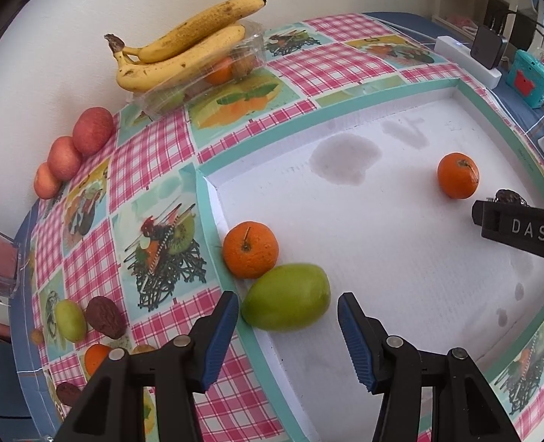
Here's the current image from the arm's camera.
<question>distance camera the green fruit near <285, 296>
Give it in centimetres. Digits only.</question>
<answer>11.3</answer>
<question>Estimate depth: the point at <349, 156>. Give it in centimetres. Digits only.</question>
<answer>17.5</answer>
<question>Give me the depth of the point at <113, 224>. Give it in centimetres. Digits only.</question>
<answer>21.0</answer>
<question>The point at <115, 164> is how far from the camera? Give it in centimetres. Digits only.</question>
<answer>24.9</answer>
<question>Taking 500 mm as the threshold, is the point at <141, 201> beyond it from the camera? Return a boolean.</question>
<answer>false</answer>
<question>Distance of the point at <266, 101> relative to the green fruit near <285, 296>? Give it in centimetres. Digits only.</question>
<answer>19.3</answer>
